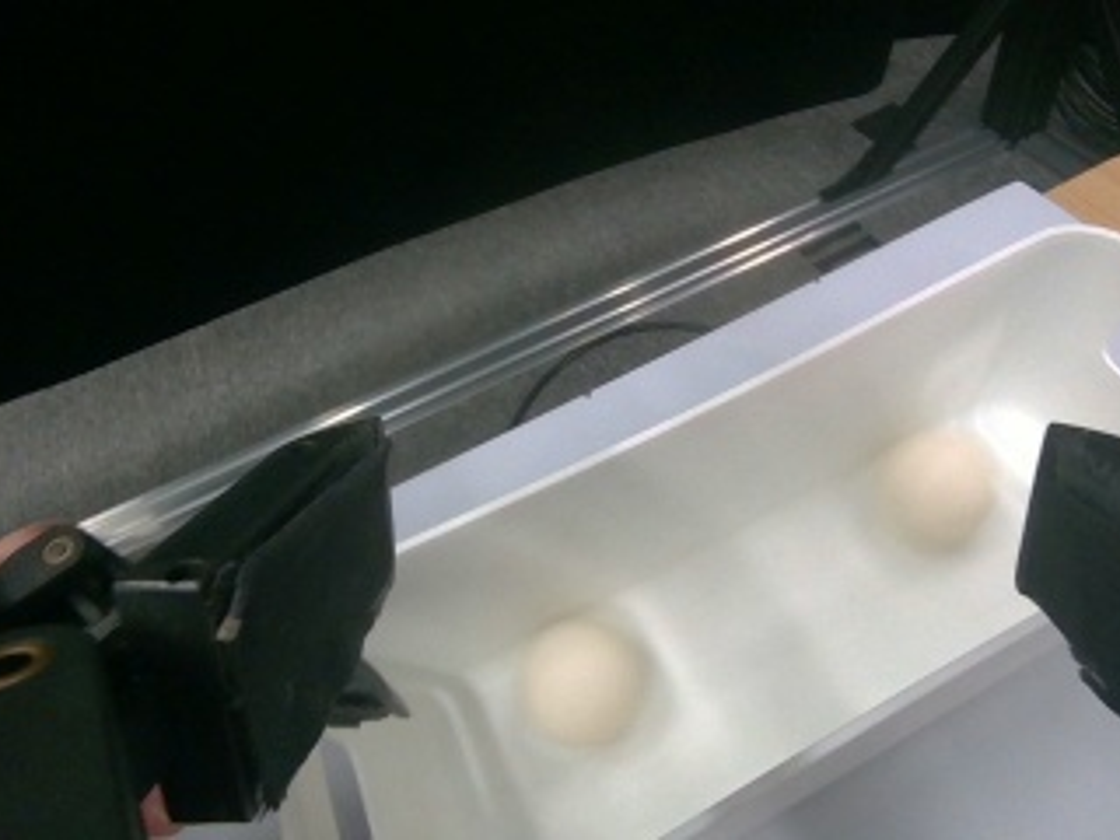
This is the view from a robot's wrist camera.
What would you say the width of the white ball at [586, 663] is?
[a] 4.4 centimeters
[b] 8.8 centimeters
[a] 4.4 centimeters
